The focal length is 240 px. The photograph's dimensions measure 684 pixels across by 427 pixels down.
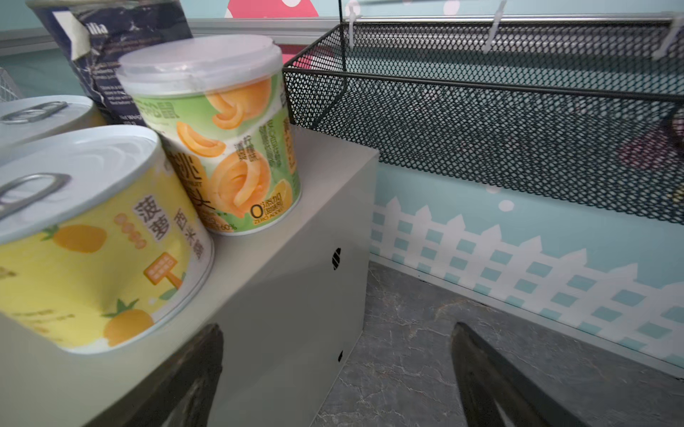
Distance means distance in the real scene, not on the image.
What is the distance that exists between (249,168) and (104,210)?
0.191 ft

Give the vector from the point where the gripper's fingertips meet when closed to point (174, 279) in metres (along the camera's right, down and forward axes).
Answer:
(-0.072, -0.019, 0.015)

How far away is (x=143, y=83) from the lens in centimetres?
9.5

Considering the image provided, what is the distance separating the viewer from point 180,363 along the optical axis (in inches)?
2.95

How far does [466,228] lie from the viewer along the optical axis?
1.477 feet

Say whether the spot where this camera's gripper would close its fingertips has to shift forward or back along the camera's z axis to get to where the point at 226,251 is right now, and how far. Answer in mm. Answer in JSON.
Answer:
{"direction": "forward", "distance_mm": 45}

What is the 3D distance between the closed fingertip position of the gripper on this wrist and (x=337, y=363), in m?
0.311

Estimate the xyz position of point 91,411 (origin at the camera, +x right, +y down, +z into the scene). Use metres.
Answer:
(-0.089, 0.071, 0.087)

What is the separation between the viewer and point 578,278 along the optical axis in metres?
0.404

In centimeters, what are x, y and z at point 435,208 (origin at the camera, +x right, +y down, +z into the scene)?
(18.9, 0.8, 45.7)

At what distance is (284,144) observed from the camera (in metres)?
0.138

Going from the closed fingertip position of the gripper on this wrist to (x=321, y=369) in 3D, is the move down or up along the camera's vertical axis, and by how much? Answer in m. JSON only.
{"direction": "down", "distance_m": 0.141}

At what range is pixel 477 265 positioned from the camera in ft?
1.590

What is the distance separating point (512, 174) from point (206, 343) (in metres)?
0.240

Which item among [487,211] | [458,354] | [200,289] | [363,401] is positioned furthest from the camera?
[487,211]

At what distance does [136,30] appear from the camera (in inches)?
5.21

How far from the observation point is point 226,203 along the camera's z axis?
0.429 ft

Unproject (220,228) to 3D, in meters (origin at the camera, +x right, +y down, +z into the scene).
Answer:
(-0.069, 0.014, 0.143)

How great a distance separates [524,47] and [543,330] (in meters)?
0.451

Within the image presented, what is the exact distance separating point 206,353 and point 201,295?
43 millimetres

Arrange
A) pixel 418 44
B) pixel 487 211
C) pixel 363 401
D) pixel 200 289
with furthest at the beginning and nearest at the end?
1. pixel 487 211
2. pixel 363 401
3. pixel 418 44
4. pixel 200 289

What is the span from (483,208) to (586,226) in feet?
0.443

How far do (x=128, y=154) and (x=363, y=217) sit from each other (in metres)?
0.184

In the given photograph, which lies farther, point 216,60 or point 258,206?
point 258,206

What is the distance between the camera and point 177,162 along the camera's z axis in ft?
0.384

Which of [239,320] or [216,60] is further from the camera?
[239,320]

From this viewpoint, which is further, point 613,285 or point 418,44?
point 613,285
